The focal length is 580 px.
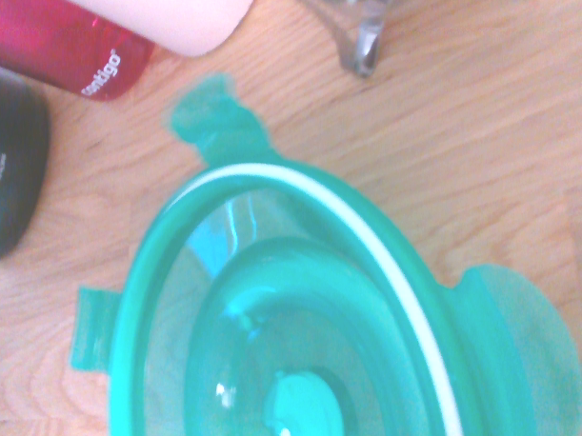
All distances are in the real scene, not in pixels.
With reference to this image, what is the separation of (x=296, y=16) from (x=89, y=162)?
153 mm

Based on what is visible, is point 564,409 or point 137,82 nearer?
point 564,409

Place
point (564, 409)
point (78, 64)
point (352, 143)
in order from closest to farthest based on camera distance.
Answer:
1. point (564, 409)
2. point (352, 143)
3. point (78, 64)

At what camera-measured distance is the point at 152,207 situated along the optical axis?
0.269 metres

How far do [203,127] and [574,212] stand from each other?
0.520 ft

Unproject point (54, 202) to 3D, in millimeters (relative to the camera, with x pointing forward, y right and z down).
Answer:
(336, -136, -9)

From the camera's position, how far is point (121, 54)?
0.916 ft

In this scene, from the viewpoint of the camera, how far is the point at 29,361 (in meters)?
0.326

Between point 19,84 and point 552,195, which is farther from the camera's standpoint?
point 19,84

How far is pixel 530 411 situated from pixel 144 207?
19.1 centimetres

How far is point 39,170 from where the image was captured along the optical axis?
0.346 meters

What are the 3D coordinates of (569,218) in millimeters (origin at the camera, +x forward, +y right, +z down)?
(146, 70, 0)

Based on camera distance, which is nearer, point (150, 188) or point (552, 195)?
point (552, 195)

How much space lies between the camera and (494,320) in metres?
0.154

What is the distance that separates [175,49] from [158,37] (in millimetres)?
13

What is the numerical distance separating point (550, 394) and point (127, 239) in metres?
0.201

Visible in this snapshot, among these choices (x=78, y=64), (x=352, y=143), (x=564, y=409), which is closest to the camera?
(x=564, y=409)

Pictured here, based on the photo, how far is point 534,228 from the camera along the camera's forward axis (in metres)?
0.151

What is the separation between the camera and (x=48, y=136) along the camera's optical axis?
35.2cm

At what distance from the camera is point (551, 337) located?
14.4 cm

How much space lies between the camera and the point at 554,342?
0.468 feet

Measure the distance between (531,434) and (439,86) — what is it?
0.330 feet

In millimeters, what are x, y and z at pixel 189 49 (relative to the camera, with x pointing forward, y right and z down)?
(255, -45, -74)
